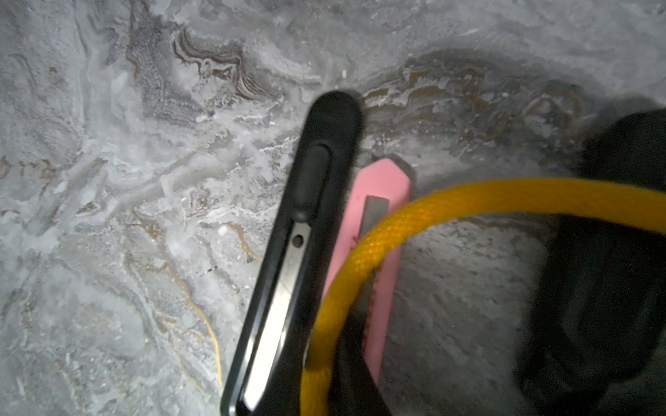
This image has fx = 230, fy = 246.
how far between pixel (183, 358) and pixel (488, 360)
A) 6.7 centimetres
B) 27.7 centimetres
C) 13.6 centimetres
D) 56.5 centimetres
C) 13.6 centimetres
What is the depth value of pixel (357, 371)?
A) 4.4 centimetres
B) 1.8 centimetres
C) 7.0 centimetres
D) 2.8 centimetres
C) 7.0 centimetres
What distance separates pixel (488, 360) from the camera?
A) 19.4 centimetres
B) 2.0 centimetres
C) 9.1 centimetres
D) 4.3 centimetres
C) 9.1 centimetres
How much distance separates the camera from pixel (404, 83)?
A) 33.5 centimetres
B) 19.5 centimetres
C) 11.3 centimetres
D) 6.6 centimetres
C) 11.3 centimetres
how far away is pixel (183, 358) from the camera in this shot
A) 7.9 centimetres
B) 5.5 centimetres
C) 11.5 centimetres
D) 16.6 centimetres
C) 11.5 centimetres
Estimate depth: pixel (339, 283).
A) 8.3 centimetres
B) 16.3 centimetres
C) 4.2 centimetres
A) 8.3 centimetres
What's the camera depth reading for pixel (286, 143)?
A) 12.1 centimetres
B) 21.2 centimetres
A) 12.1 centimetres
